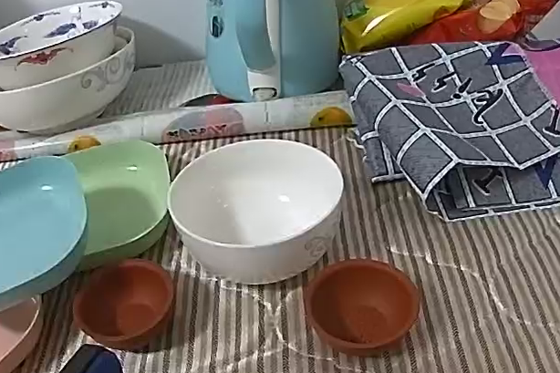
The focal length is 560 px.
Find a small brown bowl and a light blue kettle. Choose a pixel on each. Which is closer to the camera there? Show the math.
Small brown bowl: at (364, 304), depth ≈ 36.6 cm
Light blue kettle: at (273, 7), depth ≈ 49.0 cm
Comparison: 36.6 < 49.0
Closer to the camera: small brown bowl
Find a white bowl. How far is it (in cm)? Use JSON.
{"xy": [253, 209], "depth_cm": 42.6}
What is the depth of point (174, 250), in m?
0.415
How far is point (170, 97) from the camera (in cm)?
60.1
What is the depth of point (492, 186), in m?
0.456
